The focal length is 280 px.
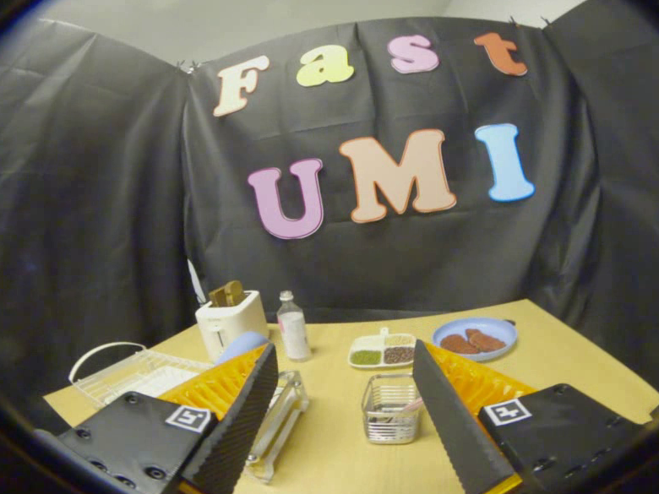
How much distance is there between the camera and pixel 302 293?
1055mm

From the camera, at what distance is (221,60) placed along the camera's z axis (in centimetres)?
104.4

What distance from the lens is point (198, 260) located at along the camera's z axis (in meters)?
1.115

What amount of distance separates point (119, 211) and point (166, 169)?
1.059 ft

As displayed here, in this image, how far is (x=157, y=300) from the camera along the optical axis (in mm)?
915

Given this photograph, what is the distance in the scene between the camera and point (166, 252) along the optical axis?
3.259 ft

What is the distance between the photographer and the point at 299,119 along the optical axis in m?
0.969

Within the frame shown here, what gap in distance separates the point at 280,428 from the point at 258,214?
89.9 cm

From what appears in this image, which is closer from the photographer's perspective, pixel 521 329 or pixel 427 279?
pixel 521 329

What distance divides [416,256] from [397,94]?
688 mm

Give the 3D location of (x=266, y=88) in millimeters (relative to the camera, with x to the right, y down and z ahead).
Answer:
(-288, -781, 990)

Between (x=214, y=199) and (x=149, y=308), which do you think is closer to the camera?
(x=149, y=308)

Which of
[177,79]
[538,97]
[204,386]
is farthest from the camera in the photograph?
[177,79]

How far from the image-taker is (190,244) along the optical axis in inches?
43.28

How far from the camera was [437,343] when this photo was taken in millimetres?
570

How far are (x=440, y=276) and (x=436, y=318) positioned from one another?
225 millimetres

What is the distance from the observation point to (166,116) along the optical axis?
983 millimetres

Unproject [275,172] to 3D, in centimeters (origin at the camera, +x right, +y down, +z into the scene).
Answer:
(-21.4, -32.7, 102.3)

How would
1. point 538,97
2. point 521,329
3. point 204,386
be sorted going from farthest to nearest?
point 538,97 > point 521,329 > point 204,386

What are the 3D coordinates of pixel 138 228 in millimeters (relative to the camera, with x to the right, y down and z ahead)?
(-746, -74, 886)

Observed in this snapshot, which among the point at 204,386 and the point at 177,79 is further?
the point at 177,79

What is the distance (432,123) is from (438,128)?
0.093 ft

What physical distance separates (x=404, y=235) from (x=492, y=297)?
15.65 inches
